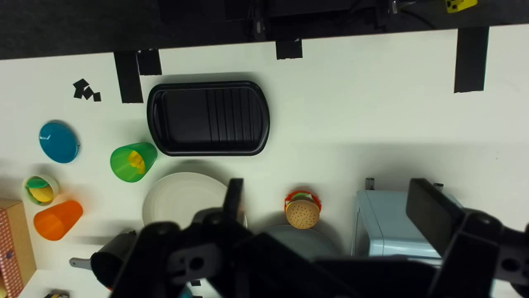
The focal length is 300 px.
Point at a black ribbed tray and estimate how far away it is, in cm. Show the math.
Location: (208, 117)
Opposite edges: (147, 119), (269, 118)
Size in the image = √((269 - 147)² + (119 - 118)²) = 122 px
Physical size ≈ 25.6 cm
Distance from the camera = focal length · physical size / size in the image = 300 · 25.6 / 122 = 63.0 cm
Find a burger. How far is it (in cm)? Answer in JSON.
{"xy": [303, 213], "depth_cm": 61.9}
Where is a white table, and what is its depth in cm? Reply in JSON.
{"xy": [384, 91], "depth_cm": 57.9}
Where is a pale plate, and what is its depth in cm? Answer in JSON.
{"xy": [186, 198], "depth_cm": 70.9}
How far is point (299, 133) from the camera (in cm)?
62.7
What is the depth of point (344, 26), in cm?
60.4
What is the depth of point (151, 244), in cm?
10.0
